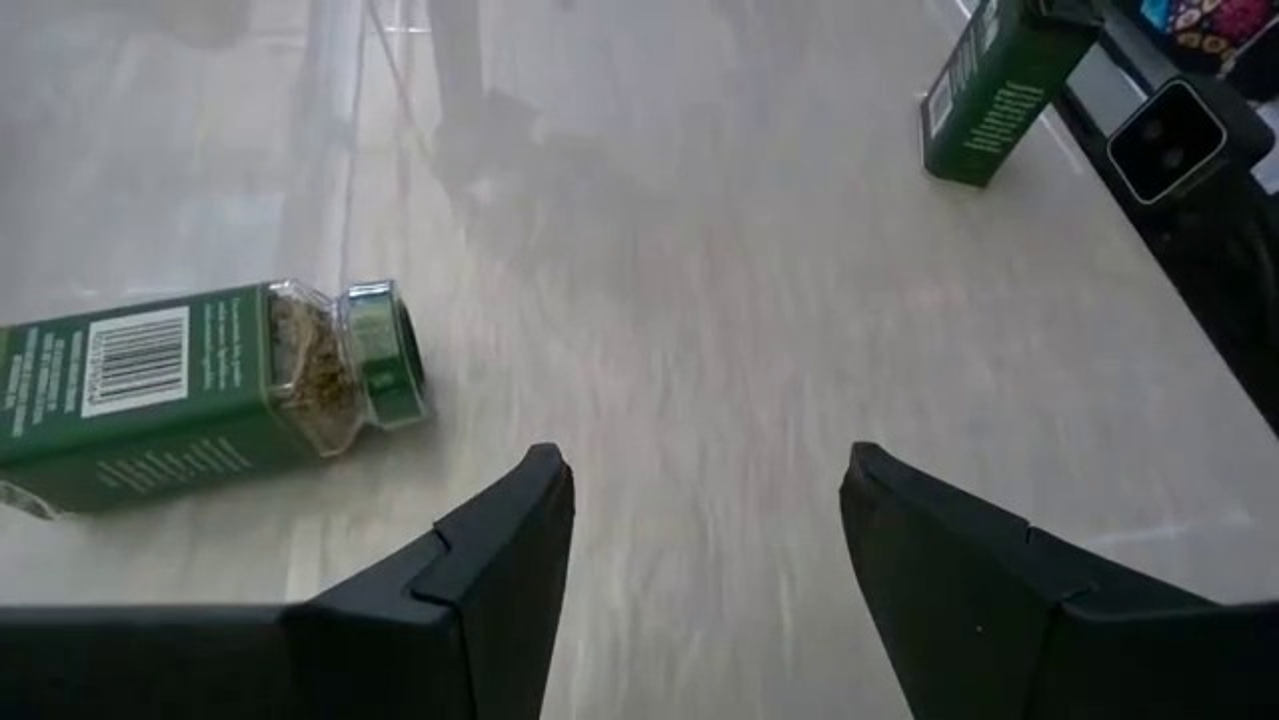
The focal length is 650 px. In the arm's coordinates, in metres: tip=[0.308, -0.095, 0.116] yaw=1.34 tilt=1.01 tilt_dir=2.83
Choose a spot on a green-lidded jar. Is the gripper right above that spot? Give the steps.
Green-lidded jar: pixel (184, 393)
Going straight down, the gripper lands at: (639, 639)
Error right in the picture ≈ -0.122 m
Error up in the picture ≈ 0.043 m
Picture right, in the arm's axes = (cos(yaw), sin(yaw)) = (cos(1.34), sin(1.34)) = (0.229, 0.973)
Picture up, in the arm's axes = (-sin(yaw), cos(yaw)) = (-0.973, 0.229)
Move = error right * picture right + error up * picture up = -0.122 * (0.229, 0.973) + 0.043 * (-0.973, 0.229) = (-0.070, -0.109) m
Target = tip + move = (0.308, -0.095) + (-0.070, -0.109) = (0.238, -0.204) m
Length of the move = sqrt((-0.070)^2 + (-0.109)^2) = 0.130 m
Lined up (within 0.02 m)? 0.130 >= 0.02, so no
